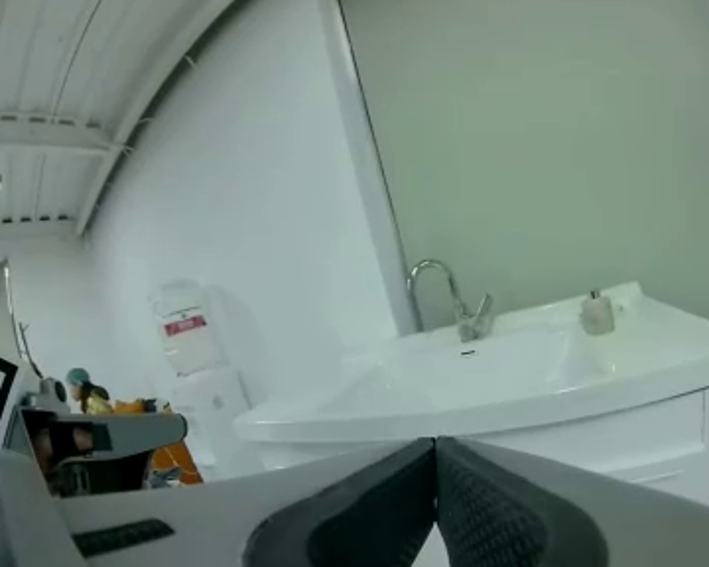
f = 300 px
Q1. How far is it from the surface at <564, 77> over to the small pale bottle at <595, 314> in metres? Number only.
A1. 0.85

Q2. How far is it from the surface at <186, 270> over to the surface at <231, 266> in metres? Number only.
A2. 0.49

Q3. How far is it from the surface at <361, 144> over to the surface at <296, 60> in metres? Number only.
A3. 0.52

